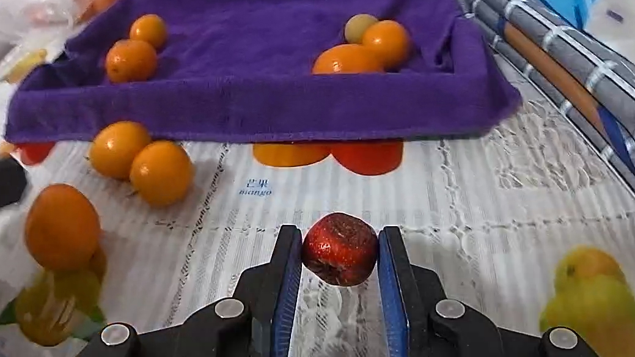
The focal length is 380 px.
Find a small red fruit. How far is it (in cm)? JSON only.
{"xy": [339, 256], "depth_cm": 11.0}
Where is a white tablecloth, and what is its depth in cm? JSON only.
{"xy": [504, 191], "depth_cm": 17.7}
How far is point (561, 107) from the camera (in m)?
0.21
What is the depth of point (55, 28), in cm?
40.2
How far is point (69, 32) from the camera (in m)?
0.38
